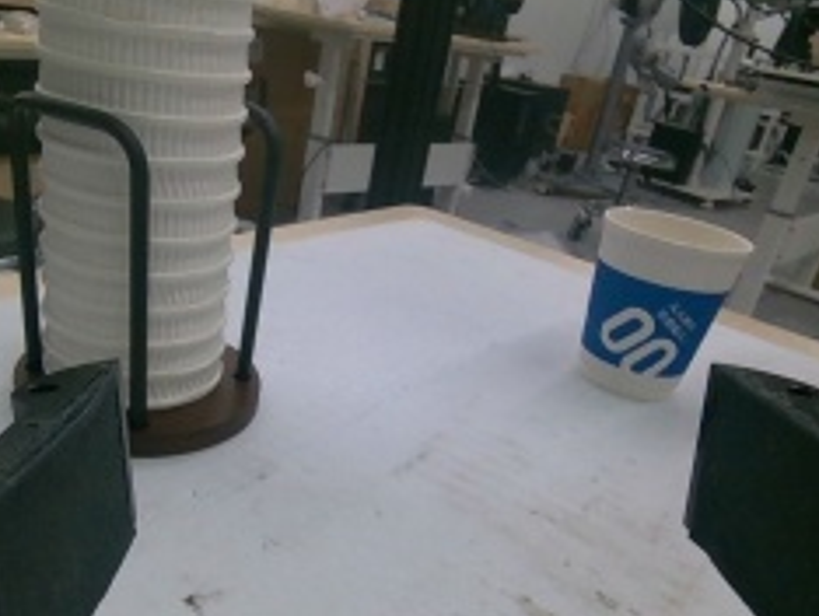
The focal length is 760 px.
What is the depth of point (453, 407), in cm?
38.5
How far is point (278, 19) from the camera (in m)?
2.201
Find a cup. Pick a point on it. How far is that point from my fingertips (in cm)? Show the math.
Where the fingertips would meet: at (408, 448), depth ≈ 11.4 cm
Cup: at (670, 264), depth ≈ 38.3 cm
Forward = object depth - fingertip depth = 38.3 - 11.4 = 26.9 cm
Right of the fingertips ≈ 15.6 cm
Down from the fingertips ≈ -7.5 cm
Straight-line distance = √(forward² + right² + down²) = √(26.9² + 15.6² + (-7.5)²) = 32.0 cm
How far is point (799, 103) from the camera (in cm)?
139.9
